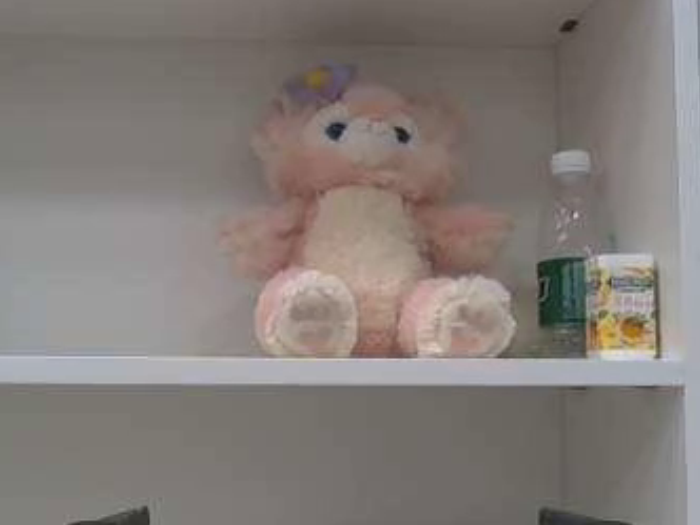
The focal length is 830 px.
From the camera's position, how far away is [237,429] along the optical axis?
772 mm

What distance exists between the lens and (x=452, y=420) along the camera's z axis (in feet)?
2.611

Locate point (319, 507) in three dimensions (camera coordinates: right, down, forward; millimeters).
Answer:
(-29, 234, 769)

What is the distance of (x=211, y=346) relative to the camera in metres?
0.783

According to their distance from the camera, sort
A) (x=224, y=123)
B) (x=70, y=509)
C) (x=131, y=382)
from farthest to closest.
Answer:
1. (x=224, y=123)
2. (x=70, y=509)
3. (x=131, y=382)

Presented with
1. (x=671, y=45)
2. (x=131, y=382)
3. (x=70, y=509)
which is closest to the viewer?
(x=131, y=382)

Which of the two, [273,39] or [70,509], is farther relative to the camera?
[273,39]

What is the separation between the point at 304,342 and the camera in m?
0.573

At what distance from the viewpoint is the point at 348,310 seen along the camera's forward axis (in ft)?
1.906

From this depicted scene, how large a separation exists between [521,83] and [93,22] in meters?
0.422

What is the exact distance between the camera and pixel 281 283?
23.71 inches

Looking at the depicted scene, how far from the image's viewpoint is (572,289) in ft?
2.196

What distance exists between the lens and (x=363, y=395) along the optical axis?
789 mm

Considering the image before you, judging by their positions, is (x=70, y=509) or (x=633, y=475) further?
(x=70, y=509)

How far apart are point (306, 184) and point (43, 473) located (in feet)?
1.200

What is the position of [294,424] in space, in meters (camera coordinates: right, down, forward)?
(-0.054, 0.156, 0.779)

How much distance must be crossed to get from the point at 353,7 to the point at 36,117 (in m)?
0.320

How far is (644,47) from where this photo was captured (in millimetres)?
669

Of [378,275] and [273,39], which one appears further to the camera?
[273,39]

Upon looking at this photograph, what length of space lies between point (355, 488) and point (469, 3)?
0.460 metres

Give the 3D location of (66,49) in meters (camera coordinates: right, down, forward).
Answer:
(-0.278, -0.207, 0.811)

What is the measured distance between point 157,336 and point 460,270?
0.965ft

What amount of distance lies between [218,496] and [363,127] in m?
0.365
